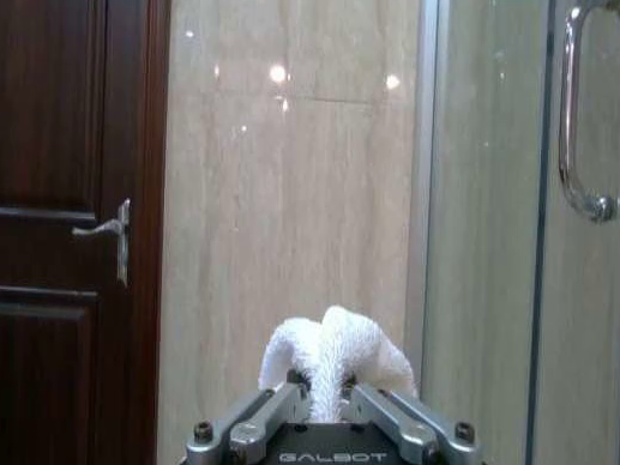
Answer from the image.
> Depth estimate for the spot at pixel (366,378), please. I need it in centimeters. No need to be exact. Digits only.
19
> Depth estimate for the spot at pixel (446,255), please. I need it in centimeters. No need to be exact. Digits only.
76
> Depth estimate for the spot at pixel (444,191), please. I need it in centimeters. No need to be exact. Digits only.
76
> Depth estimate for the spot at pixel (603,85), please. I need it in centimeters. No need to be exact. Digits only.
38
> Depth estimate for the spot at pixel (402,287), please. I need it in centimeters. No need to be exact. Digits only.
78
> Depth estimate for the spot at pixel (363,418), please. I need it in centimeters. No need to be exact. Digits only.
16
